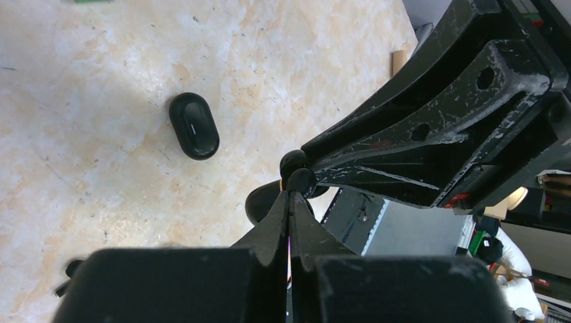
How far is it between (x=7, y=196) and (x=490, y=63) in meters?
0.303

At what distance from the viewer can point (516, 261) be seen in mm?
2741

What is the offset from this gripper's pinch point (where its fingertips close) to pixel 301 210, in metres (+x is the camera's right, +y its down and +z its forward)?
(0.005, 0.000, -0.033)

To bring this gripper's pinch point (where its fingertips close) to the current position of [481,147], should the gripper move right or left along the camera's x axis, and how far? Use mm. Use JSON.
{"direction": "right", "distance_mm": 78}

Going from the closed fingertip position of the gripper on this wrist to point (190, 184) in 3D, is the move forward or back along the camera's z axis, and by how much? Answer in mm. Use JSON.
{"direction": "forward", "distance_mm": 151}

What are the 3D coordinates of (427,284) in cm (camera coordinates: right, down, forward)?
(1.5, 1.4, 3.2)

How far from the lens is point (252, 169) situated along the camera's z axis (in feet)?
1.146

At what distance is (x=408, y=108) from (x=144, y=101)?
0.753 feet

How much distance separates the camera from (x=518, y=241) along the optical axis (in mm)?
3469

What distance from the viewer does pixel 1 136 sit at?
20.7cm

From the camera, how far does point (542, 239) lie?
11.016ft

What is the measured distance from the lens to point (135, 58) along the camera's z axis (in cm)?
25.9

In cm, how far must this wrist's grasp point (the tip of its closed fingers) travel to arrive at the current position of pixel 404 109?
7.5

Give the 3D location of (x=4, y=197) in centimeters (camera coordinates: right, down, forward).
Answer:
(-20.8, 2.6, 21.0)

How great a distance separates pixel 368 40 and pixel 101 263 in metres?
0.525

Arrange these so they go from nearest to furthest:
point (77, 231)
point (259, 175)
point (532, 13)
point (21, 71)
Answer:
point (532, 13) → point (21, 71) → point (77, 231) → point (259, 175)

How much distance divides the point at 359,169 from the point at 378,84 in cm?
39.1

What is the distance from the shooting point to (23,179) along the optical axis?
21.5cm

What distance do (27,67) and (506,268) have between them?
3.480 m

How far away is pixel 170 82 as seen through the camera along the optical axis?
28.1cm

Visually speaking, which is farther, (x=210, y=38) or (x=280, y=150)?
(x=280, y=150)

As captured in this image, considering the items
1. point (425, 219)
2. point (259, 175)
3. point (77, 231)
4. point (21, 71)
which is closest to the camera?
point (21, 71)

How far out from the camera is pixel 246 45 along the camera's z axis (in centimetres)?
33.3

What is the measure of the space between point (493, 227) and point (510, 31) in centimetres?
343.6

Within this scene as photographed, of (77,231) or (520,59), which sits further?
(77,231)

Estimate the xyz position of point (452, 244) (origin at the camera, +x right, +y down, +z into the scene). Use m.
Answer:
(0.431, 0.221, 0.769)

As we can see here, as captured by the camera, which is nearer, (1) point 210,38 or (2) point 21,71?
(2) point 21,71
